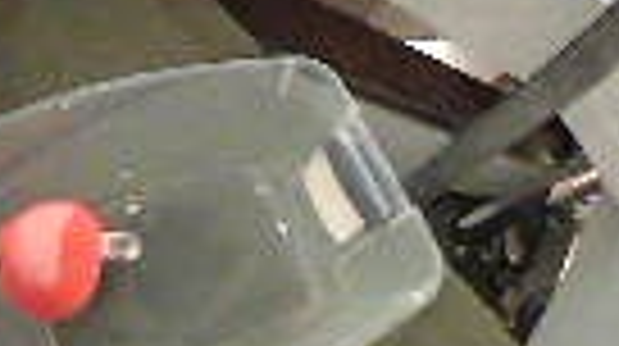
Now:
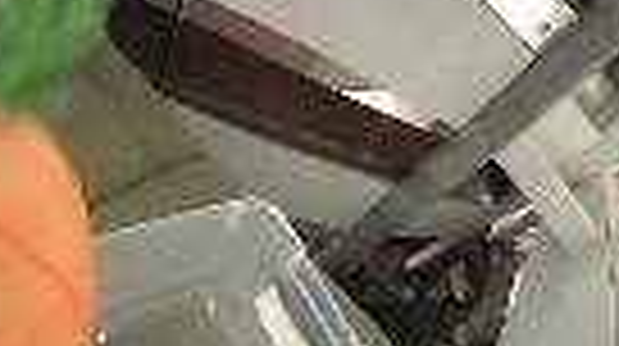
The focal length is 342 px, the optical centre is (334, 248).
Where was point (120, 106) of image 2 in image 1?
[174, 8]
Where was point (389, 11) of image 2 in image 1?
out of view
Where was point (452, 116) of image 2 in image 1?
[518, 69]
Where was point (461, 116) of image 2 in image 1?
[528, 69]
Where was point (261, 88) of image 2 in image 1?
[318, 32]
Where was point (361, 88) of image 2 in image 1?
[425, 38]
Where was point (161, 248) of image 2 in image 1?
[206, 99]
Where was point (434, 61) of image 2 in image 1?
[499, 9]
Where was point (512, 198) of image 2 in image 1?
[574, 162]
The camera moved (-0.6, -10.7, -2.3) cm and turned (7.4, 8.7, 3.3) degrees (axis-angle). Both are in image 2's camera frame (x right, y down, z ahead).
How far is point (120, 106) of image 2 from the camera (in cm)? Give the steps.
Same point in image 1: (174, 8)
Lens distortion: too large to triangulate
Estimated depth ≈ 57.7 cm
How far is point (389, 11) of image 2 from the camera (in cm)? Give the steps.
Same point in image 1: out of view, so can't triangulate
Estimated depth ≈ 335.7 cm
